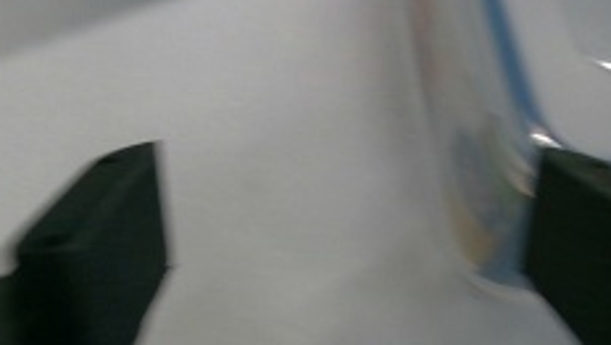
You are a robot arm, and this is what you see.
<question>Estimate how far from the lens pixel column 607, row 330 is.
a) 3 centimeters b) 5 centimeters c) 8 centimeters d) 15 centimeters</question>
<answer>c)</answer>
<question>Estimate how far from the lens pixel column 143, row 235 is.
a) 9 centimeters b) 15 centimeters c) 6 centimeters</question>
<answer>a)</answer>
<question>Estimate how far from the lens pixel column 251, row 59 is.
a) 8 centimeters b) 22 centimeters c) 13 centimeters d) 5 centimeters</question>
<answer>b)</answer>
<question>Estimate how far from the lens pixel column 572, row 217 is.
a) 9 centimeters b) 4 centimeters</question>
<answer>a)</answer>
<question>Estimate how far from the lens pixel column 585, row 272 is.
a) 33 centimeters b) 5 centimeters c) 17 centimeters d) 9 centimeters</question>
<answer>d)</answer>
